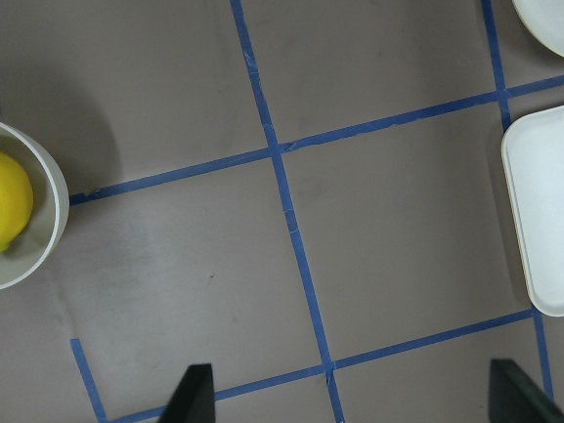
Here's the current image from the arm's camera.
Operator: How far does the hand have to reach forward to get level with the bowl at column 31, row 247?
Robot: About 27.4 cm
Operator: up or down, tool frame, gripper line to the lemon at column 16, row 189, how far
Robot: 4.8 cm up
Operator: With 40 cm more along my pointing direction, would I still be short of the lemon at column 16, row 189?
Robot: Nope
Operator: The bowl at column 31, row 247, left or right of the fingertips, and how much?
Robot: 28.4 cm left
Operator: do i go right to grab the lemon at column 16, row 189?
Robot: Nope
